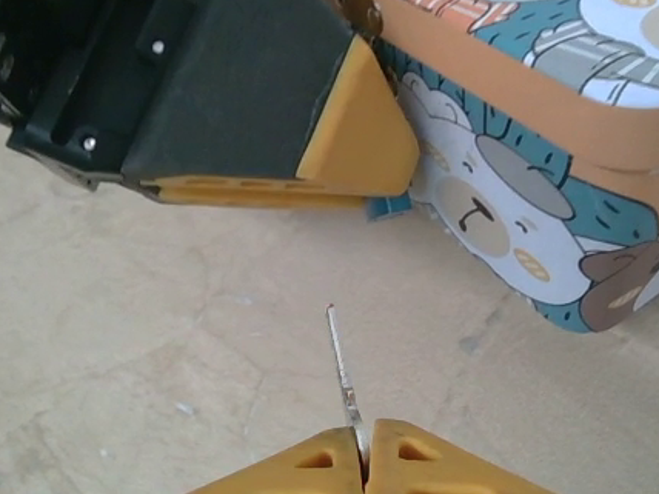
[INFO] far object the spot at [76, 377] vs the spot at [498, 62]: spot at [76, 377]
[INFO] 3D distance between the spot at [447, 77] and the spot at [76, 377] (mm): 206
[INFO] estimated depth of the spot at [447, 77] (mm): 140
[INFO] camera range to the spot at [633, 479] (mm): 159
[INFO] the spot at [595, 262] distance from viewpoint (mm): 132
